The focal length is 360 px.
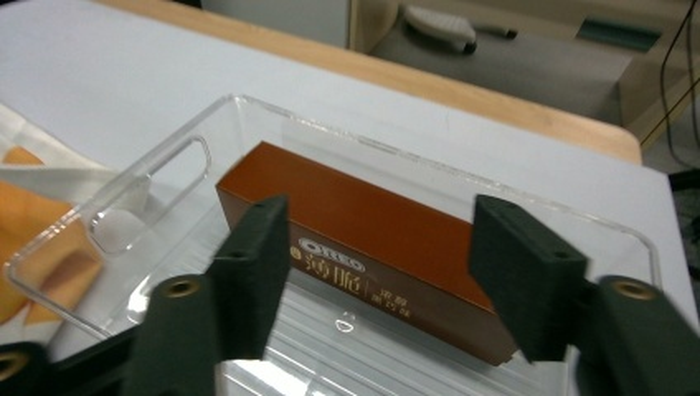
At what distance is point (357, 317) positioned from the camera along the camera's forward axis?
0.217 metres

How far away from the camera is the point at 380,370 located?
0.198 m

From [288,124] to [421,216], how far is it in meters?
0.102

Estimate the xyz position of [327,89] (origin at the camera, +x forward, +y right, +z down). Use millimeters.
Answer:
(384, -23, -115)

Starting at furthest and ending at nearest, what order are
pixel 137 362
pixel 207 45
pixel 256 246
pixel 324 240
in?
1. pixel 207 45
2. pixel 324 240
3. pixel 256 246
4. pixel 137 362

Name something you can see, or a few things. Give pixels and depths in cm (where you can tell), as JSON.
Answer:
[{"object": "box", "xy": [364, 223], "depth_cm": 19.7}, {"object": "tray", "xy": [167, 165]}]

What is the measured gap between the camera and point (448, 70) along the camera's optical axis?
1.573 metres

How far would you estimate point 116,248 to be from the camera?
0.789 feet

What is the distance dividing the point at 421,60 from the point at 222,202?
5.218 feet

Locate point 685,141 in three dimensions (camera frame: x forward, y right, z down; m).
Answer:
(1.315, 1.241, -0.209)

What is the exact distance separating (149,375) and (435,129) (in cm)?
33.4

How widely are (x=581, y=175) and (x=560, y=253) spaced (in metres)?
0.297

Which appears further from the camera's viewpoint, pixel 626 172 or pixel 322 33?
pixel 322 33

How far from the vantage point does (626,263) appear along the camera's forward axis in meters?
0.183

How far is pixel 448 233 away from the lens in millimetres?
195

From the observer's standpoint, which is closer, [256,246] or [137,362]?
[137,362]

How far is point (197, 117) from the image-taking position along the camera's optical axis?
216mm

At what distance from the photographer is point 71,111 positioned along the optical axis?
338mm
